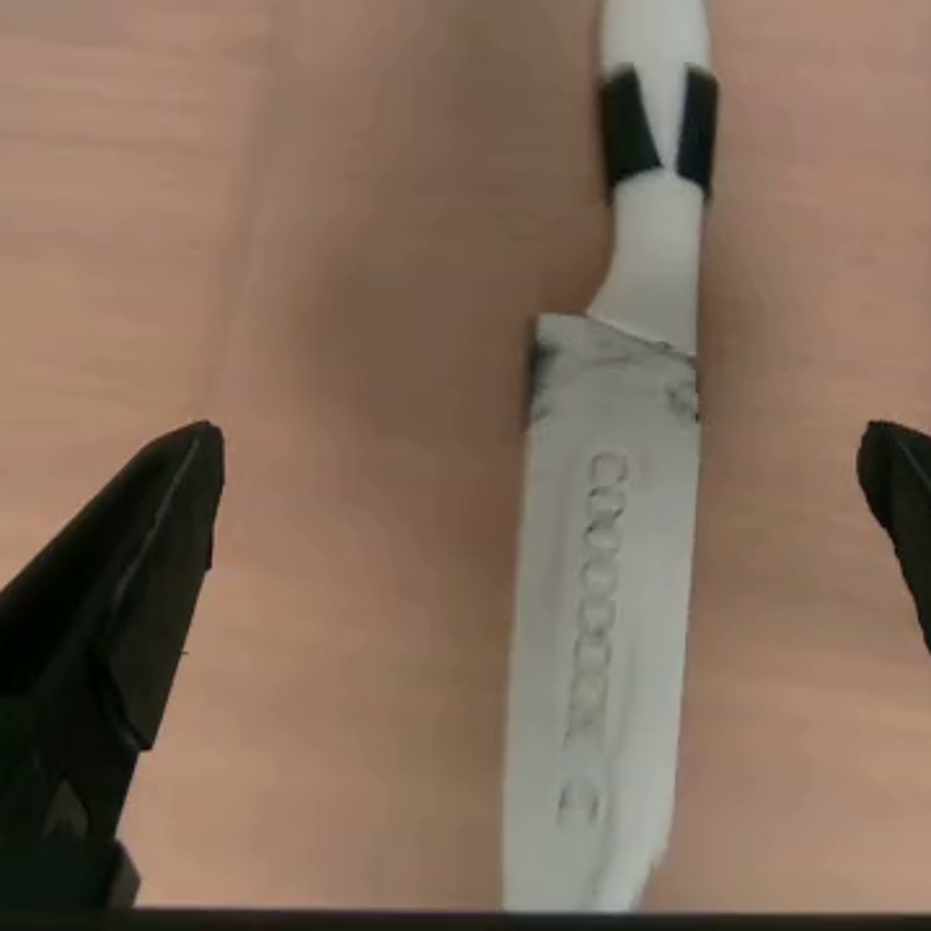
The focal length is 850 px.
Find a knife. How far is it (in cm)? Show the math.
Pixel: (606, 534)
Edges: (528, 449), (696, 461)
Apparent size = sqrt((696 - 528)**2 + (461 - 449)**2) = 168 px
Real size ~ 4.7 cm
Depth = focal length * real size / apparent size = 850 * 4.7 / 168 = 23.8 cm
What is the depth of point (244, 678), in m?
0.231
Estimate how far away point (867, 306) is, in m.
0.253
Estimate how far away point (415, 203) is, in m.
0.262
